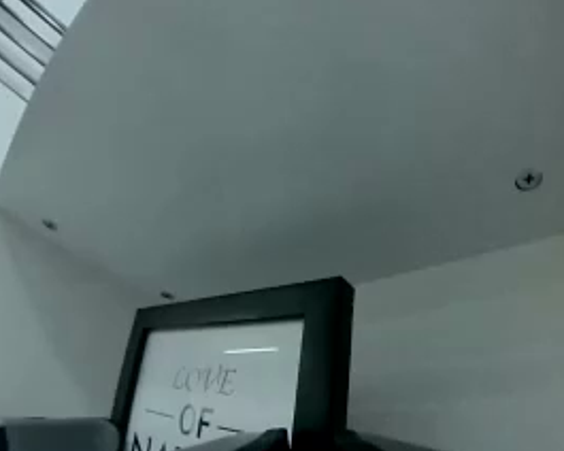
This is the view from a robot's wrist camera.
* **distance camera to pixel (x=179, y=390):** 0.14 metres
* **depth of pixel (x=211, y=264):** 0.27 metres
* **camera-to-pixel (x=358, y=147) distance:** 0.17 metres
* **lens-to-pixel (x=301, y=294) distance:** 0.13 metres
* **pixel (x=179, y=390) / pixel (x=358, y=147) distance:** 0.15 metres
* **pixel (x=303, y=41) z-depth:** 0.13 metres
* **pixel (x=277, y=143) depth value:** 0.17 metres
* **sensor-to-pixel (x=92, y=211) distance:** 0.24 metres
